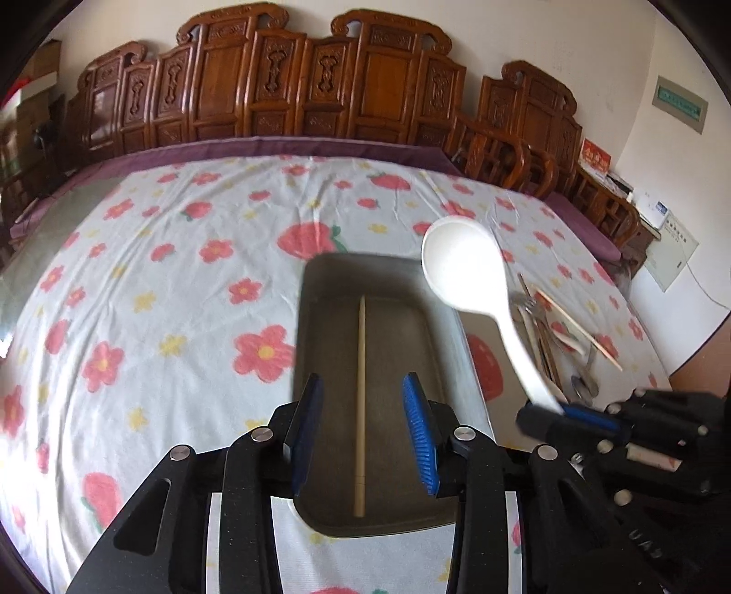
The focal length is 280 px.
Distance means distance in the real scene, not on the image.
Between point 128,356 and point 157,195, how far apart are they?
0.334m

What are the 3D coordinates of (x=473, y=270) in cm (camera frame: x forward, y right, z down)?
(15.8, 6.5, -2.4)

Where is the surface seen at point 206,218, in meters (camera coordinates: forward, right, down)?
(0.332, -0.220, -0.129)

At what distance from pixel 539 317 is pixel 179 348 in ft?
1.311

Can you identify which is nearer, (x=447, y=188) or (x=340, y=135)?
(x=447, y=188)

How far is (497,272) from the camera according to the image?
0.146m

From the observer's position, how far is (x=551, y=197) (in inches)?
40.14

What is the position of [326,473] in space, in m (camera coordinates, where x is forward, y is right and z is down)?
(0.167, -0.026, 0.110)

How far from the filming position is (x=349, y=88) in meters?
0.882

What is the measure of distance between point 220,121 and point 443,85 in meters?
0.968

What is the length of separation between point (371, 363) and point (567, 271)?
1.373ft

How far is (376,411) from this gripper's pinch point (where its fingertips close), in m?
0.085

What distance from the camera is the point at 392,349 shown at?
0.797 feet

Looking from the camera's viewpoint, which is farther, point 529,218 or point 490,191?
point 490,191

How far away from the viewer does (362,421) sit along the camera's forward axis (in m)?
0.198

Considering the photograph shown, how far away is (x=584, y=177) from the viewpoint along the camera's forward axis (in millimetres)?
1055

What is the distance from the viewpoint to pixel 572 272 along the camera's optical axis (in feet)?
1.347

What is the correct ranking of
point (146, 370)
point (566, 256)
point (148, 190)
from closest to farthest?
point (146, 370) → point (148, 190) → point (566, 256)

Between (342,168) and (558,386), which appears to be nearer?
(558,386)

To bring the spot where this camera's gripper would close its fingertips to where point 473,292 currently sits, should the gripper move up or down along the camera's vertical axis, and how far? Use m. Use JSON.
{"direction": "up", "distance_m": 0.046}

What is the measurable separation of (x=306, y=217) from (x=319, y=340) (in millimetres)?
200

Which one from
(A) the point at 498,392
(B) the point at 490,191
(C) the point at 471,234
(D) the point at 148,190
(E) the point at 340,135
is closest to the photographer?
(C) the point at 471,234

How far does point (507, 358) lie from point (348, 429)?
0.176 meters

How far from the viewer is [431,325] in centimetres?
26.6

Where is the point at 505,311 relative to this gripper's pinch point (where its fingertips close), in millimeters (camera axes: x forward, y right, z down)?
(10, 77, -34)

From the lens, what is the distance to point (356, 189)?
43.8 centimetres

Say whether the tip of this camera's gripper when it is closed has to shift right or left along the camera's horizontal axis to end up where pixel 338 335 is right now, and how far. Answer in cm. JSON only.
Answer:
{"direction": "left", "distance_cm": 2.3}
